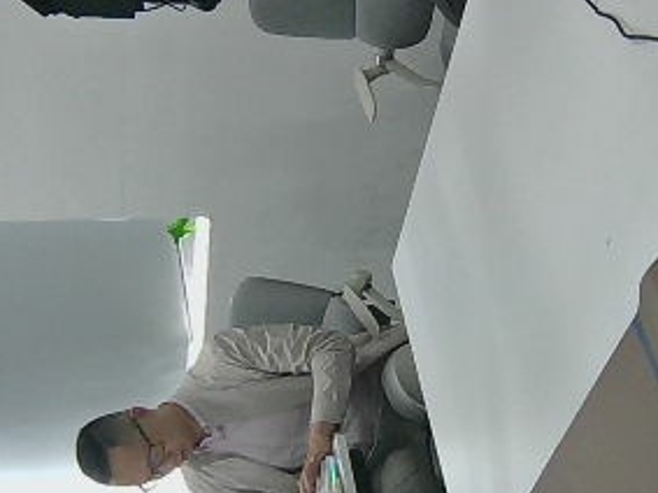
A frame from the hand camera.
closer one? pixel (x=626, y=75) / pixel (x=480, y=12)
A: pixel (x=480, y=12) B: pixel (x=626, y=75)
B
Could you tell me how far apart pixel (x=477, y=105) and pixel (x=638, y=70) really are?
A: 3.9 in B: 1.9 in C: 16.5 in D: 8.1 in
C
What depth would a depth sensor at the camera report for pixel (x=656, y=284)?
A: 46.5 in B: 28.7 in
B
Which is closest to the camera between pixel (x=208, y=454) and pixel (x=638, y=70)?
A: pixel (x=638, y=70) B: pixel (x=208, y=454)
A
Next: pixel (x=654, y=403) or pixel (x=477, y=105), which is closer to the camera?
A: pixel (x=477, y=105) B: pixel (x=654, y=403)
B
